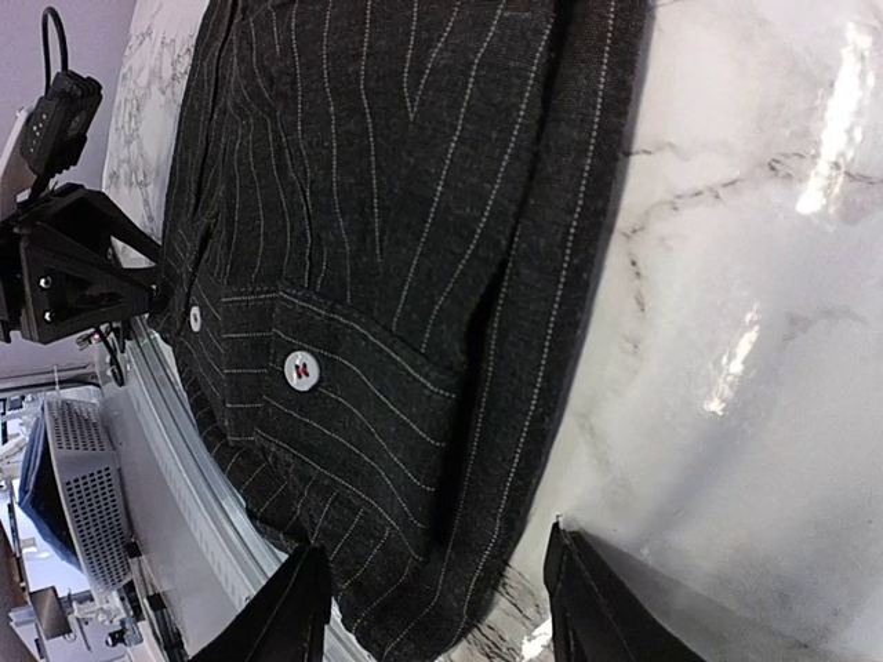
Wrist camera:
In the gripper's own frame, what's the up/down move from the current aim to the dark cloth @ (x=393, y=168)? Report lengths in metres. up by 0.075 m
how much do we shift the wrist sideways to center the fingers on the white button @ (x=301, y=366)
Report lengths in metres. left by 0.037 m
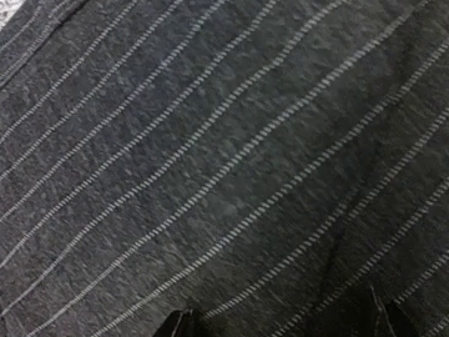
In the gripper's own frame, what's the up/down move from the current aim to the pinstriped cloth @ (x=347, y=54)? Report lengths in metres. up by 0.056 m
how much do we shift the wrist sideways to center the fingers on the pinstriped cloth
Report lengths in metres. right by 0.016 m
